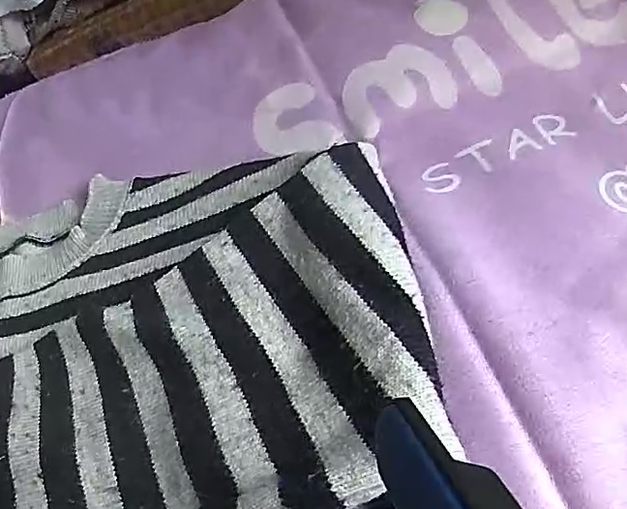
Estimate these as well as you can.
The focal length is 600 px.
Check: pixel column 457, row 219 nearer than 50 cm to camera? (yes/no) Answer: yes
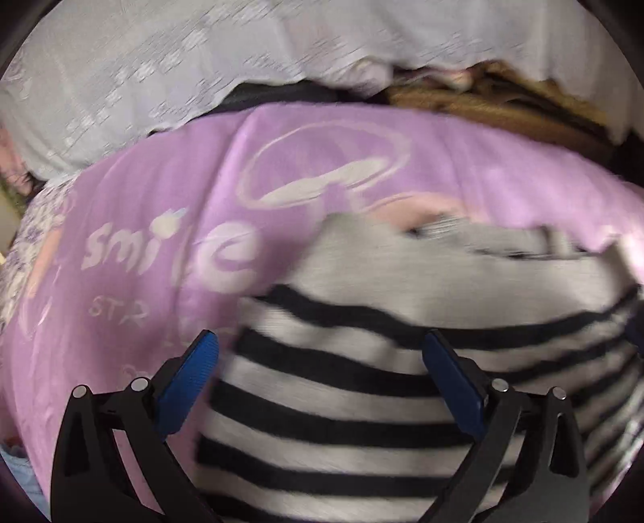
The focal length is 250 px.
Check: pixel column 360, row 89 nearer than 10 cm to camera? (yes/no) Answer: no
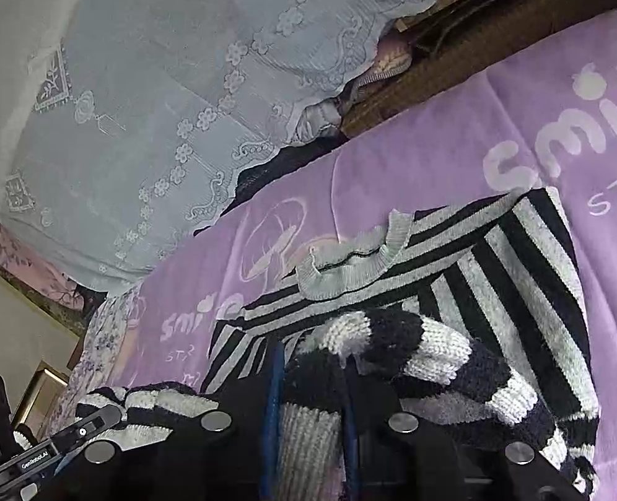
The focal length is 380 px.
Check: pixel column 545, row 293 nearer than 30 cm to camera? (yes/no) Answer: yes
